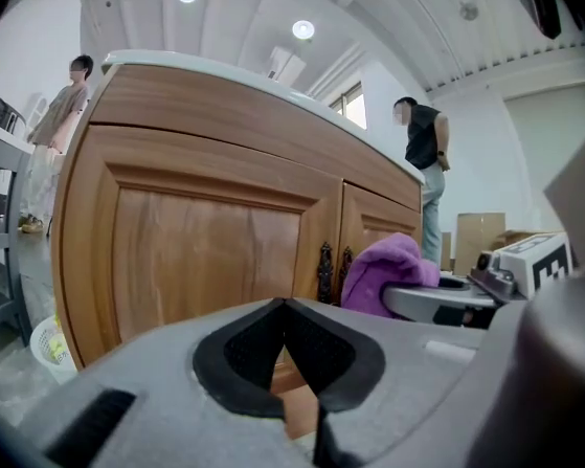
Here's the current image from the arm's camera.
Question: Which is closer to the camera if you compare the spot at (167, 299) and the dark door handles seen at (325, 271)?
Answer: the spot at (167, 299)

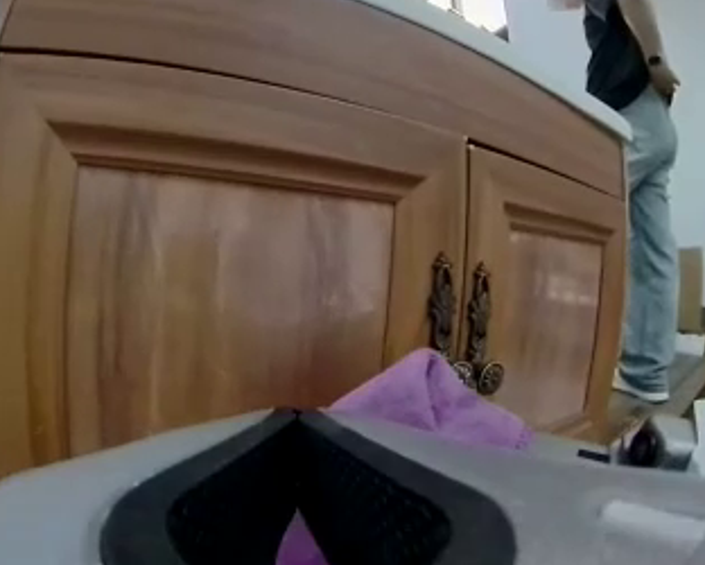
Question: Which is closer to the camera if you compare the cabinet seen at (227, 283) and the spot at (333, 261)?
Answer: the cabinet seen at (227, 283)

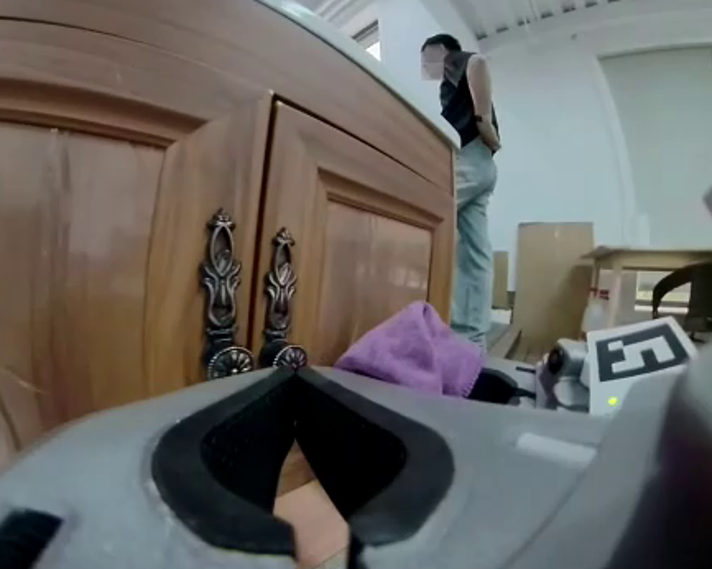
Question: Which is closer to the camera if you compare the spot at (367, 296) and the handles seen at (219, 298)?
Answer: the handles seen at (219, 298)

